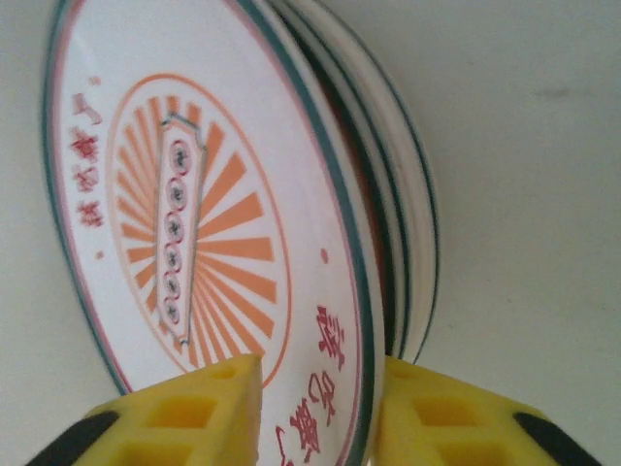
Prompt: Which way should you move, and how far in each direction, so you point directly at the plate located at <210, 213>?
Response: Left by 3.2 cm, up by 2.7 cm.

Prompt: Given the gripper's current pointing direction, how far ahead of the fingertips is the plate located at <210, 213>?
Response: Approximately 3.6 cm.

